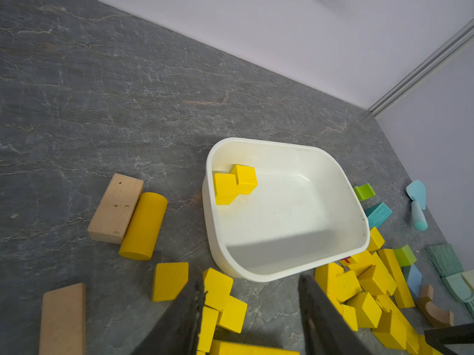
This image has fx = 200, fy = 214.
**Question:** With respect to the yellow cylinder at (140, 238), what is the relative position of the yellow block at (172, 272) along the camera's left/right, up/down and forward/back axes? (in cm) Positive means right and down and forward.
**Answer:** [3.2, 3.0, -0.4]

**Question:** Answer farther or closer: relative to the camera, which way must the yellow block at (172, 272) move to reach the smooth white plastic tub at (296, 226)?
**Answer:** farther

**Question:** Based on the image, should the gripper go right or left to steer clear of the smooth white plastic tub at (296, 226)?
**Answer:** left

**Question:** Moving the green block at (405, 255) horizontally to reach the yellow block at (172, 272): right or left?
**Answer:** left

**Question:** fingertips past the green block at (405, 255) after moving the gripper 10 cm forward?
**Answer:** No.

